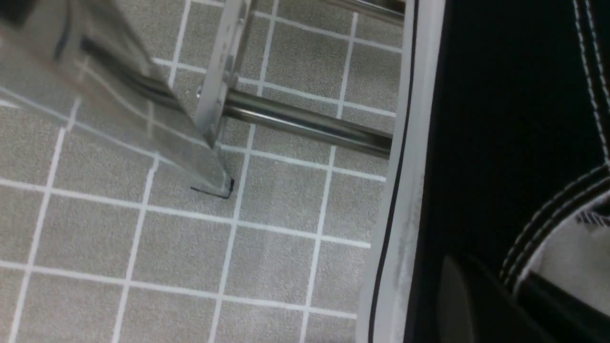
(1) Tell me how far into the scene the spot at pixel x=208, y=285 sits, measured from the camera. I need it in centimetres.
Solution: Estimated at 23.5 cm.
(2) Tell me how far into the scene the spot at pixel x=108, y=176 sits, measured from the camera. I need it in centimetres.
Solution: Estimated at 23.3 cm.
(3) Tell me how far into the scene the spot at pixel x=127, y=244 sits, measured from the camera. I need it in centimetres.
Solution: Estimated at 23.1 cm.
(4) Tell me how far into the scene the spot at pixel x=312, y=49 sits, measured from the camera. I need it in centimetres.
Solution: Estimated at 26.2 cm.
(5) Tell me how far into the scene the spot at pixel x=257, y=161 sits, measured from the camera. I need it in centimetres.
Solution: Estimated at 24.8 cm.
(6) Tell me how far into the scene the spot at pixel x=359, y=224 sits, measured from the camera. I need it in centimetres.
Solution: Estimated at 25.4 cm.
